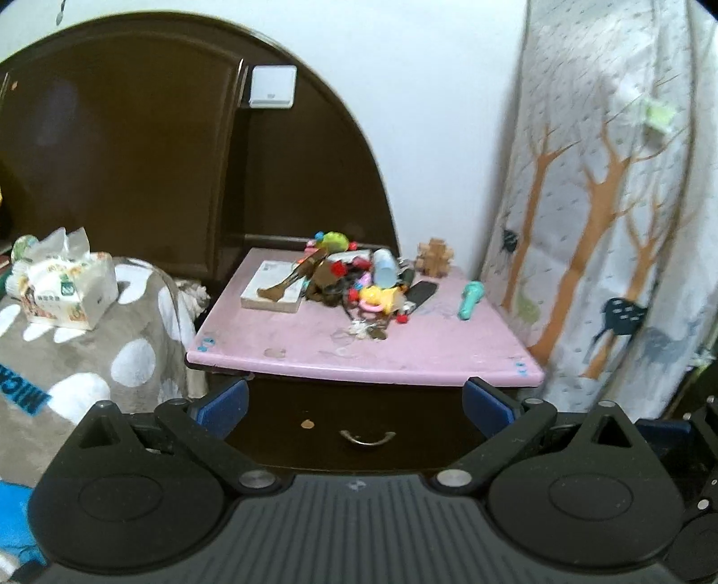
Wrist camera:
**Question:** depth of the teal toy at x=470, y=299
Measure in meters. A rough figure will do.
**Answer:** about 0.55 m

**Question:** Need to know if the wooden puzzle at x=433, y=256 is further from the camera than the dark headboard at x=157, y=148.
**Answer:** yes

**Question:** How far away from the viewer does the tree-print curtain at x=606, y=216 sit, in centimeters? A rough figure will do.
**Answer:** about 33 cm

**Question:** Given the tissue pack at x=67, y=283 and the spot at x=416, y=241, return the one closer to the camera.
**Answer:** the tissue pack at x=67, y=283

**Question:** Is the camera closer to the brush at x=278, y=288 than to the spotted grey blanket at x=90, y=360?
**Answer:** no

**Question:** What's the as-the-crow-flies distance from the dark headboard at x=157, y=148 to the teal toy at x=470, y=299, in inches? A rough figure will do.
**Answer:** about 24 in

